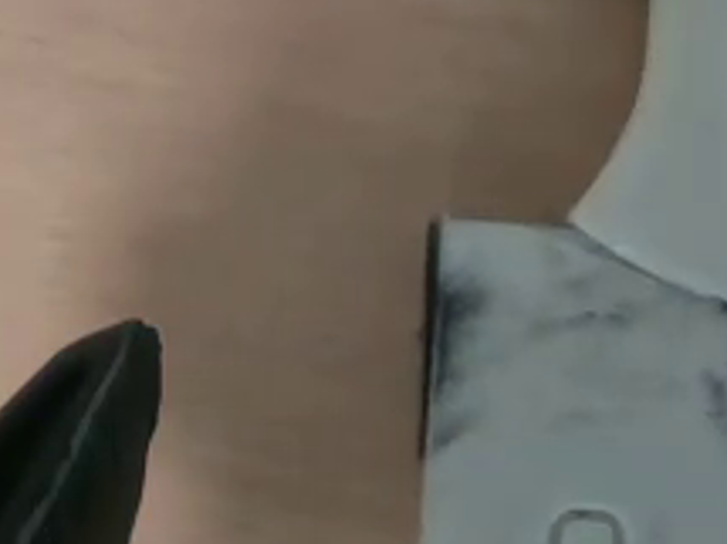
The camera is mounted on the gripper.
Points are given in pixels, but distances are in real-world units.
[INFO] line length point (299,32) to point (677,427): 86mm
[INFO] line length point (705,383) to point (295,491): 62mm
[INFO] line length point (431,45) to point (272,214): 36mm
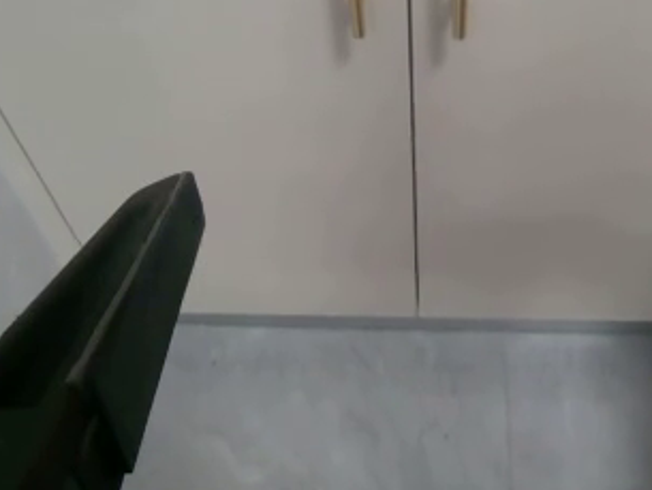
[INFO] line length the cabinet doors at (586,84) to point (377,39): 197mm
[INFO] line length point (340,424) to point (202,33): 595mm
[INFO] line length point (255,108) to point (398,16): 176mm
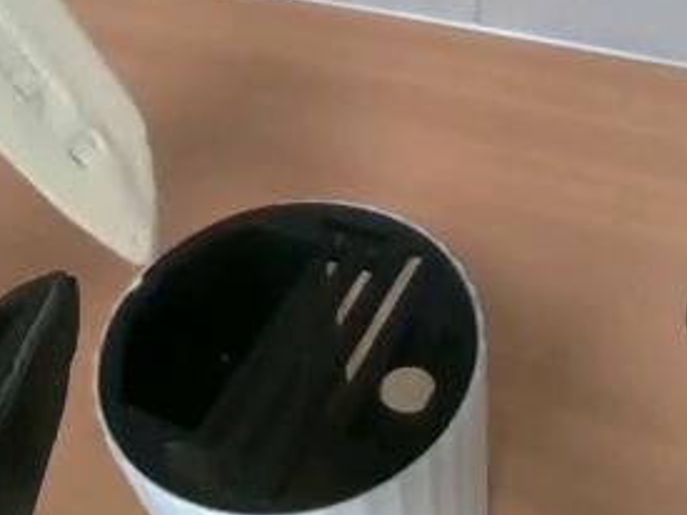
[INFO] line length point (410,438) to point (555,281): 331mm
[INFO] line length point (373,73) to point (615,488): 460mm
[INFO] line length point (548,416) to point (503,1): 399mm
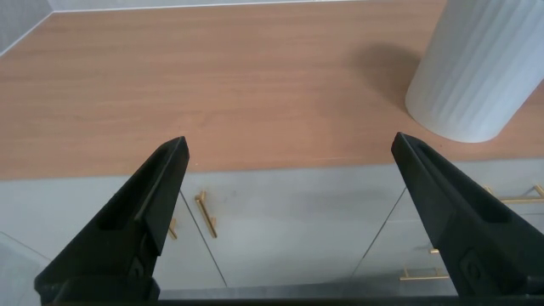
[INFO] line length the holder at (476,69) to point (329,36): 396mm
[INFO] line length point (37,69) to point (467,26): 771mm
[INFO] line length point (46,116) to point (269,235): 490mm
